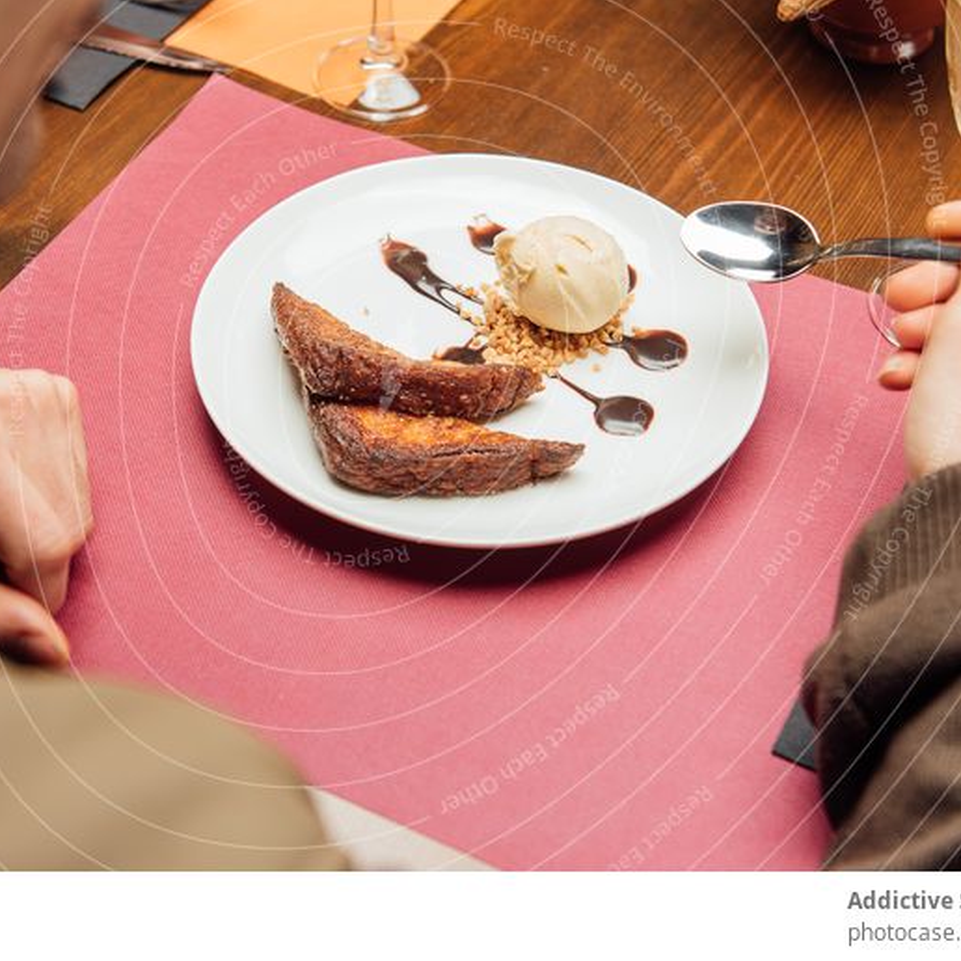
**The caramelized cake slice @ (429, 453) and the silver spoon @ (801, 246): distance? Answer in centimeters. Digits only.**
23.8

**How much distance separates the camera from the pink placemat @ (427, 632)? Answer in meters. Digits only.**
0.856

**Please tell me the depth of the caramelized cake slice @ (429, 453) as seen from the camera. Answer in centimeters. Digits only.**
87.8

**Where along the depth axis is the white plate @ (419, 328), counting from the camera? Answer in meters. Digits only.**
0.979

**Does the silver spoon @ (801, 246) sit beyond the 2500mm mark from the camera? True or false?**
False.

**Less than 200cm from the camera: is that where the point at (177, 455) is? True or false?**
True.

